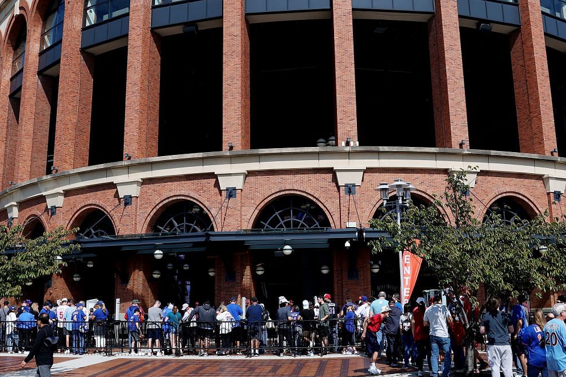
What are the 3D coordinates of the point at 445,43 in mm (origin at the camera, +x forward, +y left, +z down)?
(27947, -6253, -5594)

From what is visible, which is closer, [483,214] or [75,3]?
[483,214]

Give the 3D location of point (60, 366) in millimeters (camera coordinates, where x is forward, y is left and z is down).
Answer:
(20033, 5946, 4729)

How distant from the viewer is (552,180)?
28.1 m

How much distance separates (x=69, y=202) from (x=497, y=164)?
55.3ft

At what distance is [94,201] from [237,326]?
9229mm

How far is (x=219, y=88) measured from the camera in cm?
3645

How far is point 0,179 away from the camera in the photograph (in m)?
36.7

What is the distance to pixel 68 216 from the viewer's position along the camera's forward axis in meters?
29.5

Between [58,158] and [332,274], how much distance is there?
12682 mm

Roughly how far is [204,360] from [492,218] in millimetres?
9481

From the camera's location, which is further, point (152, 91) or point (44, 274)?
point (152, 91)

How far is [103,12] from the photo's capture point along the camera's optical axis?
103ft

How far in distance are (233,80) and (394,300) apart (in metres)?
11.8

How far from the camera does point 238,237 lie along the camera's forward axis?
24728mm

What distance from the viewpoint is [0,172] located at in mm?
36768

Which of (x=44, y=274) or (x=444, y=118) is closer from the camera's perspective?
(x=44, y=274)

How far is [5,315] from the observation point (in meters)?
25.9

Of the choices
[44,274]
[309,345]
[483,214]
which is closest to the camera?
[44,274]

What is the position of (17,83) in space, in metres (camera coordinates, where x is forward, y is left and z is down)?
(36.62, 13.40, -5.33)

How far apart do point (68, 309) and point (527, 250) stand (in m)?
15.4

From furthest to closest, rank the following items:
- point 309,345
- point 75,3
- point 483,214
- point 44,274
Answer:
point 75,3, point 483,214, point 309,345, point 44,274

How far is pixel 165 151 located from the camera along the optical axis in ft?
132
